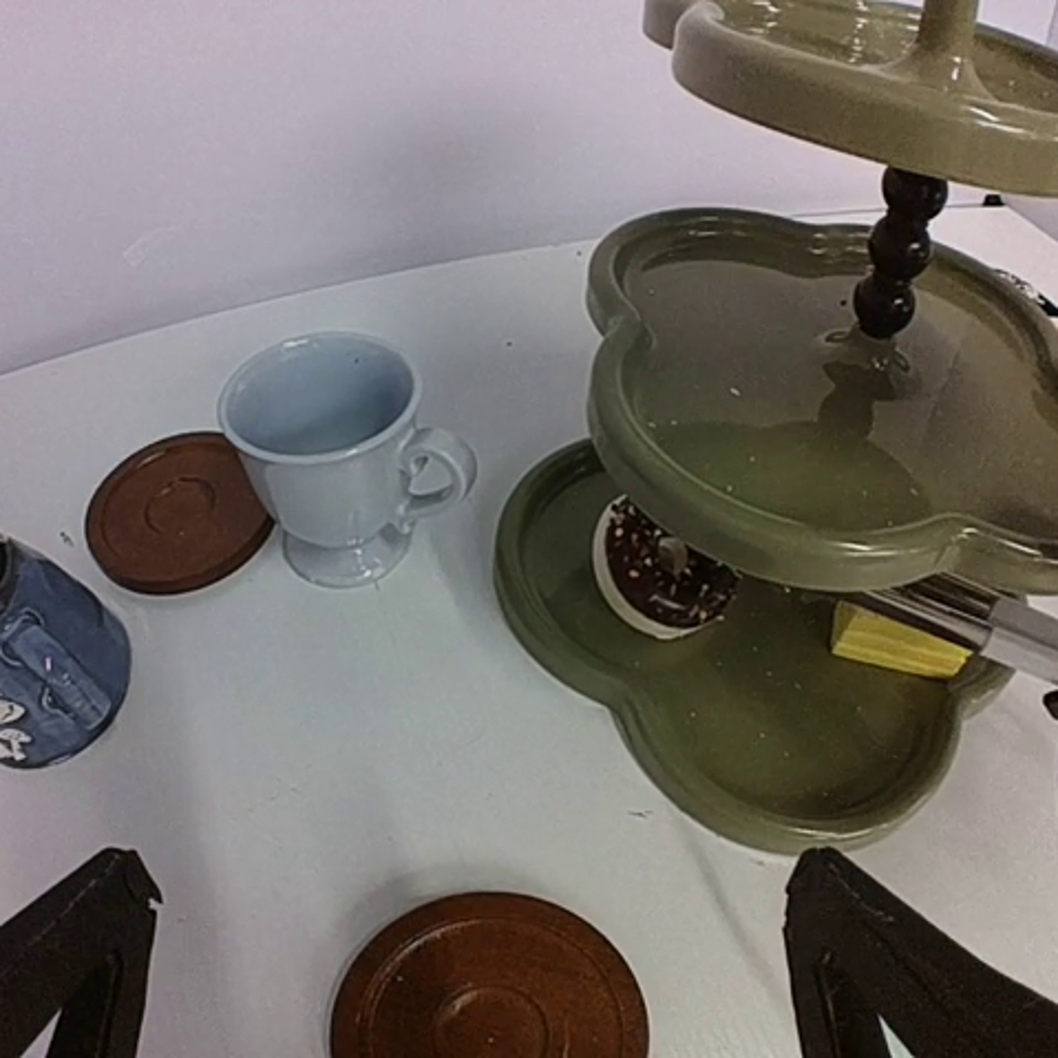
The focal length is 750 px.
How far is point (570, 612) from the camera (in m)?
0.341
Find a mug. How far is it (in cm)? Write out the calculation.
Pixel: (321, 407)
Edges: (266, 349), (407, 544)
Apparent size = √((407 − 266)² + (544 − 349)²) = 241 px
Actual size ≈ 11.6 cm
Distance = focal length × actual size / apparent size = 750 × 11.6 / 241 = 36.1 cm
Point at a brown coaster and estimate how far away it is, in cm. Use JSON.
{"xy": [491, 975], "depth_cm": 23.1}
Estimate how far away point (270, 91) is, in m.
0.442
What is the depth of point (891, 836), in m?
0.262
